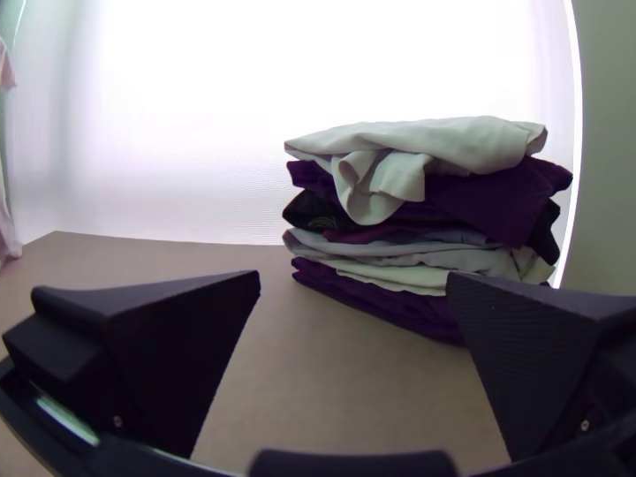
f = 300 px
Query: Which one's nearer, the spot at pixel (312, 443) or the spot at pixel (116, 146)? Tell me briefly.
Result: Should be the spot at pixel (312, 443).
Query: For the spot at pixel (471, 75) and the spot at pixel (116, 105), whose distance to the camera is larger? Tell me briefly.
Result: Probably the spot at pixel (116, 105).
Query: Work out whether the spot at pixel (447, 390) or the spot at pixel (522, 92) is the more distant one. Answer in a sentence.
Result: The spot at pixel (522, 92) sits farther back.
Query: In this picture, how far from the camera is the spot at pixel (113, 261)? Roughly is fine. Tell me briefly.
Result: 51 cm from the camera.
